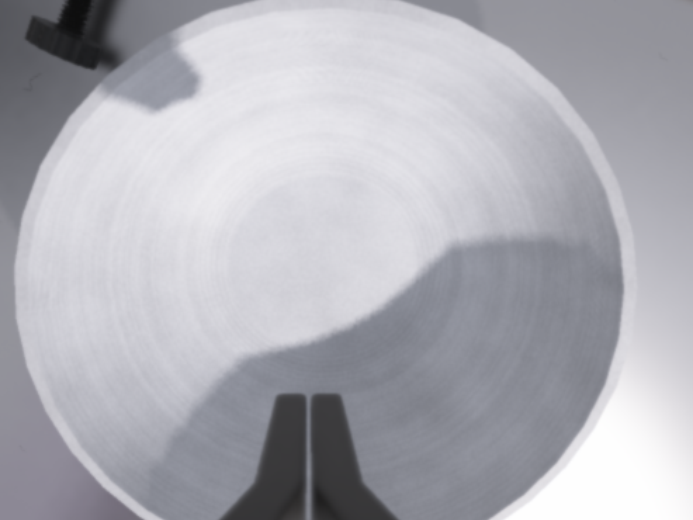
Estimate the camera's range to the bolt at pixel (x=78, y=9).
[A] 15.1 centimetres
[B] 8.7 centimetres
[A]
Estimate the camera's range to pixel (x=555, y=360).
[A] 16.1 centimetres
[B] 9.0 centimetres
[A]
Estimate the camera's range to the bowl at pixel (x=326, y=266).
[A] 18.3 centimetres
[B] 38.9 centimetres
[A]
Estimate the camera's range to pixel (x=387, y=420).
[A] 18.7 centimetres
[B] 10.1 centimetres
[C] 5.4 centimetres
[A]
